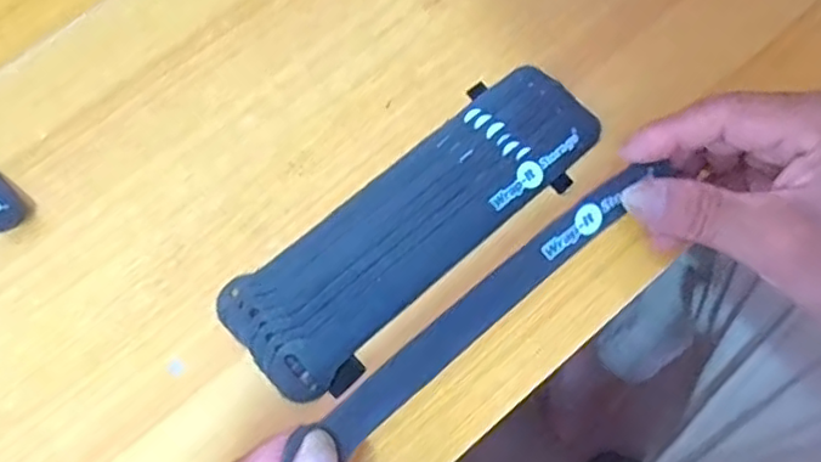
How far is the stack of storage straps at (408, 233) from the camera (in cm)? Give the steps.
Opposite edges: (255, 363), (577, 101)
True size: about 20.1 cm
Size in the image = sqrt((577 - 255)^2 + (363 - 101)^2) = 415 px
Focal length: about 710 px
Depth = focal length * true size / size in the image = 710 * 20.1 / 415 = 34.4 cm
